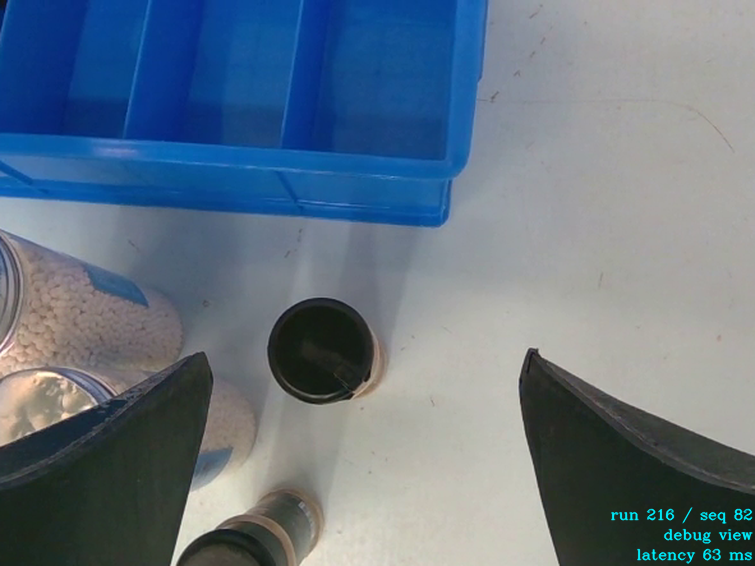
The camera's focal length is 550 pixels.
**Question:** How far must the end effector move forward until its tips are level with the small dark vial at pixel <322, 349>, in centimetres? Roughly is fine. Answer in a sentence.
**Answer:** In the gripper's forward direction, the gap from the tips to the small dark vial at pixel <322, 349> measures 4 centimetres.

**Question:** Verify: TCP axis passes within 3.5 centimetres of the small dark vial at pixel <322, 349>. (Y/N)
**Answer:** N

